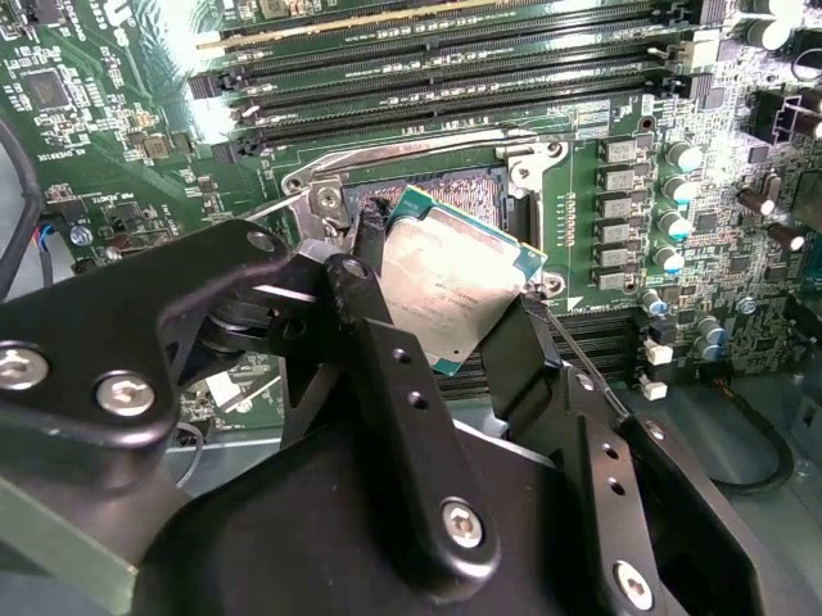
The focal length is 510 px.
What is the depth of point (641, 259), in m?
0.20
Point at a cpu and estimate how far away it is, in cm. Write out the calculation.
Pixel: (448, 290)
Opposite edges: (383, 254), (501, 317)
Span in pixels = sqrt((501 - 383)^2 + (317 - 254)^2) = 134 px
Actual span ≈ 4.0 cm
Depth = focal length * actual span / span in pixels = 510 * 4.0 / 134 = 15.2 cm
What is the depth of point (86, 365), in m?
0.06
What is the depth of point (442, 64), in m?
0.16
